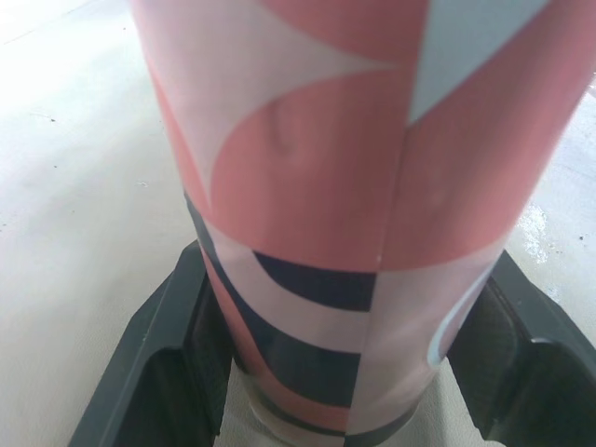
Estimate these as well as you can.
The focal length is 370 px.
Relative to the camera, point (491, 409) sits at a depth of 0.064m.
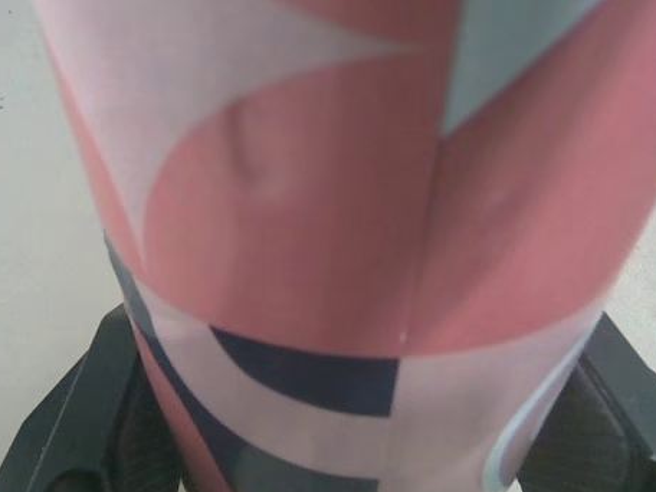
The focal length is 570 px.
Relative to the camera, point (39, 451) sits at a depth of 0.057m.
